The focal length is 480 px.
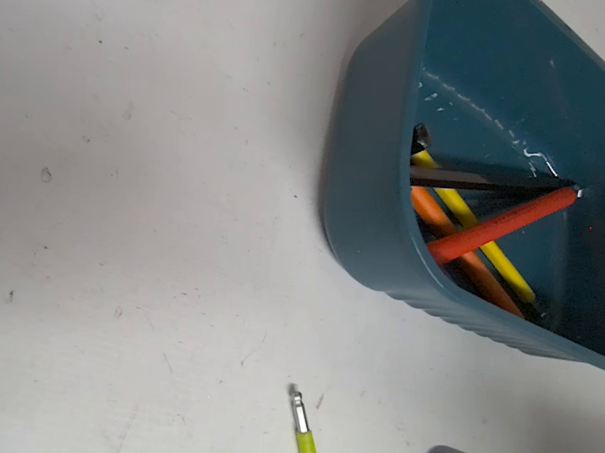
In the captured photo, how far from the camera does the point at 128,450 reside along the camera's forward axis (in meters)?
0.18

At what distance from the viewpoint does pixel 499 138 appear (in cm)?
36.6

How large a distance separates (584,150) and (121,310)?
13.05 inches

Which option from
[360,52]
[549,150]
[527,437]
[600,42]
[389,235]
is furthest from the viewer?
[600,42]

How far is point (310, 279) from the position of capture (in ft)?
0.85

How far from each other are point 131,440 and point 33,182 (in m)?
0.11

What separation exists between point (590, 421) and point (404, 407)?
0.21 m

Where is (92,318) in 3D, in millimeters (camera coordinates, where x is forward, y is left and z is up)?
(184, 88, -36)

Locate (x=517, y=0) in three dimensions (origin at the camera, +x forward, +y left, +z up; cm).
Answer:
(28.6, -10.4, 10.6)

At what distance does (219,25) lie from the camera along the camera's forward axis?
0.810 feet

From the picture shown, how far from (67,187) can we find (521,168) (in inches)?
12.44

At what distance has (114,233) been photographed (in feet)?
0.64

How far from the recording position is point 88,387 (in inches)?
7.00

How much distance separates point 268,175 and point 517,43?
6.32 inches

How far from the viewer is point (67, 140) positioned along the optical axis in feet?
0.62

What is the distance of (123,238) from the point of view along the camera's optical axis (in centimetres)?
19.8

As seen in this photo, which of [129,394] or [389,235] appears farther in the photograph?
[389,235]

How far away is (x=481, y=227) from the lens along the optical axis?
31.0 centimetres

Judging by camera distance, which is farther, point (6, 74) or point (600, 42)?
point (600, 42)

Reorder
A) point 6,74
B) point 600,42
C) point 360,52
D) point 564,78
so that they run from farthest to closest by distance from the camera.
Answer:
point 600,42
point 564,78
point 360,52
point 6,74

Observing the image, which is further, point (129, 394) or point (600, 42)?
point (600, 42)

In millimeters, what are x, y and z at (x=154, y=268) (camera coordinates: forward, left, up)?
(204, 67, -18)

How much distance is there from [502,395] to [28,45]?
34.1 centimetres
